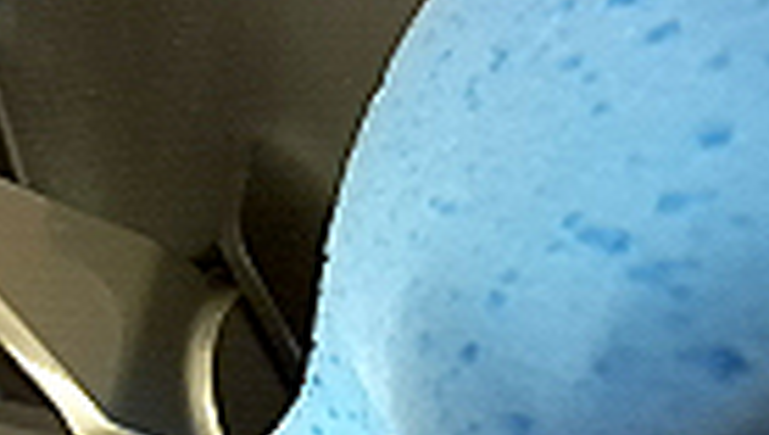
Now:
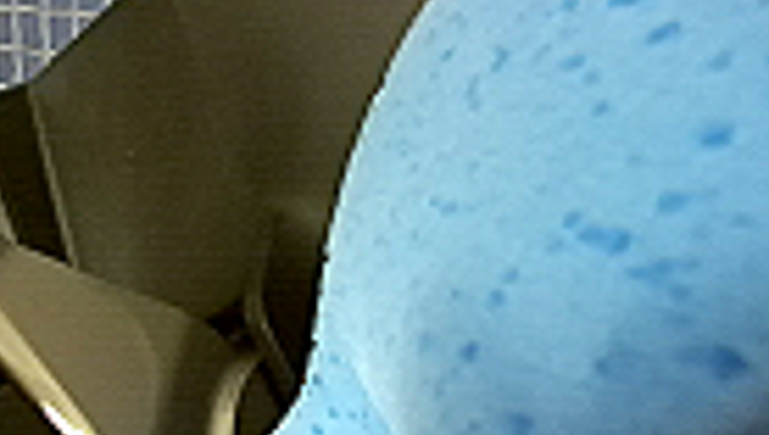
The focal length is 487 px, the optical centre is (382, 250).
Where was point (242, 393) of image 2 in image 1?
[220, 331]
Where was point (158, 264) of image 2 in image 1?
[125, 212]
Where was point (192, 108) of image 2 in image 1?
[159, 42]
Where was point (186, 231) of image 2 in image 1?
[155, 175]
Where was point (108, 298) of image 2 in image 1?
[72, 222]
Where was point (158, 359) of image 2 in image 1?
[130, 289]
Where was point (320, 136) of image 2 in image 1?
[301, 65]
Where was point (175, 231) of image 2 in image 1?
[143, 176]
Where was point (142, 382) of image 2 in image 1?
[112, 311]
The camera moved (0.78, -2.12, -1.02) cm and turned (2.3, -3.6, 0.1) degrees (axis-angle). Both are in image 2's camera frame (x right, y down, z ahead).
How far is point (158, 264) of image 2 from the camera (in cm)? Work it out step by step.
Match in image 1: (125, 212)
Lens distortion: small
Without the rotation = (125, 212) rotated by (-2.3, 3.6, -0.1) degrees = (163, 233)
Shift in y = 233 − 264 = -31 px
Pixels from centre = 233 − 250 = -17 px
Depth = (focal length × move down − pixels from centre × move ahead) / shift = (487 × (-2.12) − (-17) × (-1.02)) / (-31) = (-1032.44 − 17.34) / (-31) = -1049.78 / (-31) = 33.9 cm
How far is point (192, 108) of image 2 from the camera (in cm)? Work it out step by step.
Match in image 1: (159, 42)
Lens distortion: small
Without the rotation = (159, 42) rotated by (-2.3, 3.6, -0.1) degrees = (198, 70)
Shift in y = 70 − 108 = -38 px
Pixels from centre = 70 − 250 = -180 px
Depth = (focal length × move down − pixels from centre × move ahead) / shift = (487 × (-2.12) − (-180) × (-1.02)) / (-38) = (-1032.44 − 183.6) / (-38) = -1216.04 / (-38) = 32.0 cm
